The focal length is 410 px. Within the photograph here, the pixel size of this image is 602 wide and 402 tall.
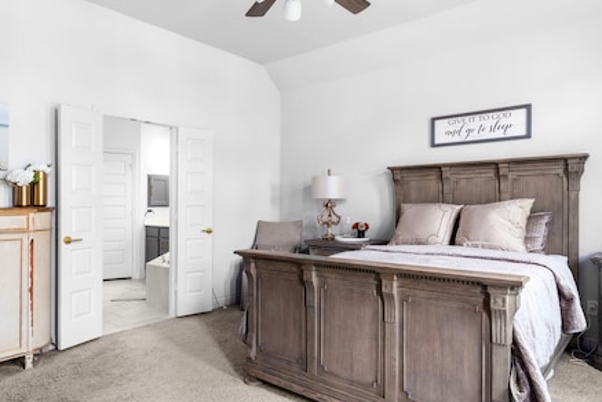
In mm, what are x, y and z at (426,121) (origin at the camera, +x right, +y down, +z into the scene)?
(1351, -856, 4436)

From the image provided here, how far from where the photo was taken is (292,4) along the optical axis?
2.63m

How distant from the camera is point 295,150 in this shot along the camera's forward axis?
564 cm

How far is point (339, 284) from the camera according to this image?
2.36m

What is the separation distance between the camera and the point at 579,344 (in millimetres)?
3432

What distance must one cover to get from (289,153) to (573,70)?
132 inches

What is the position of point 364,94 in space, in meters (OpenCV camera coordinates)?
(0.76, -1.28, 4.94)

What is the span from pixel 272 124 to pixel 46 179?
299 centimetres

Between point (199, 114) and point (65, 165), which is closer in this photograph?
point (65, 165)

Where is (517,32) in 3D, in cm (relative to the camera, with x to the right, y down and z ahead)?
(201, -157, 381)

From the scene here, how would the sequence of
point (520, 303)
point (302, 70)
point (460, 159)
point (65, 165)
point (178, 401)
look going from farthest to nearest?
point (302, 70), point (460, 159), point (65, 165), point (178, 401), point (520, 303)

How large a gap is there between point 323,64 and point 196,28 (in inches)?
60.6

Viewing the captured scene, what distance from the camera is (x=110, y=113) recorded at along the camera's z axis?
13.2 ft

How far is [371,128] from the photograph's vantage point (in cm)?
487

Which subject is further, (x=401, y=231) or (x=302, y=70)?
(x=302, y=70)

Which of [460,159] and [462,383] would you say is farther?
[460,159]

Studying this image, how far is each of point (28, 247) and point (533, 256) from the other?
3750 mm

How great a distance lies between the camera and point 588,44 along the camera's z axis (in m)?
3.46

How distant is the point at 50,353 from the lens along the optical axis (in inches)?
137

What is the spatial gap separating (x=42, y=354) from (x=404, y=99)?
13.9ft

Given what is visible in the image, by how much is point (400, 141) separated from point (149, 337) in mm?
3277

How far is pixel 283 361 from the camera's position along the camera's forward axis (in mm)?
2646

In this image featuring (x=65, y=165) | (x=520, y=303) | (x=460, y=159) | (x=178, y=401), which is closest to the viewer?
(x=520, y=303)
